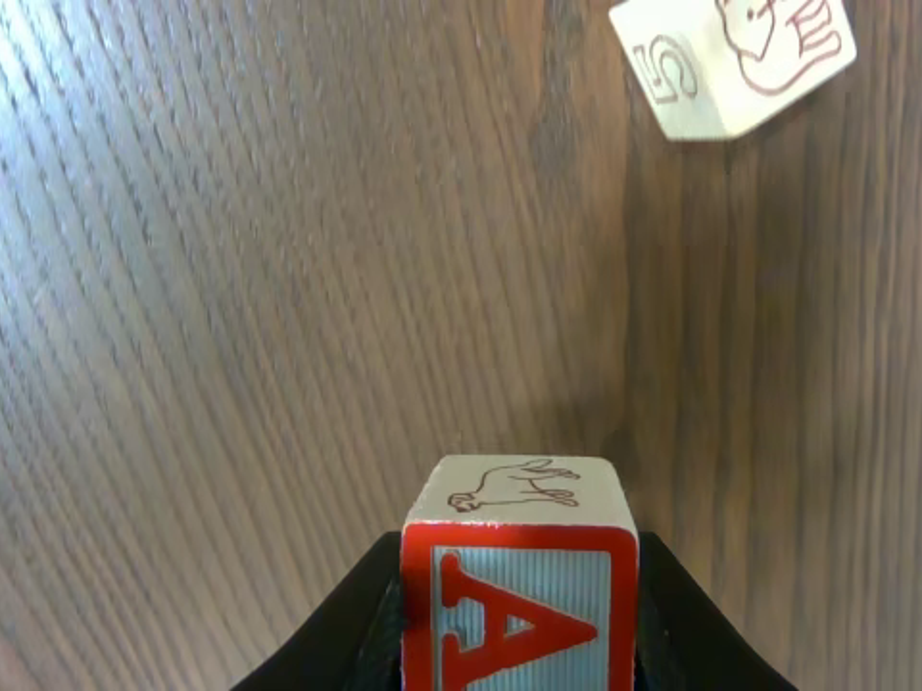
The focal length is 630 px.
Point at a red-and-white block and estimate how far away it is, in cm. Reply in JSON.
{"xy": [521, 540], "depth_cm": 7.6}
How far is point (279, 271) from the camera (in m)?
0.13
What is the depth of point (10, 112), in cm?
11.0
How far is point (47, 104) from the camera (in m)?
0.11
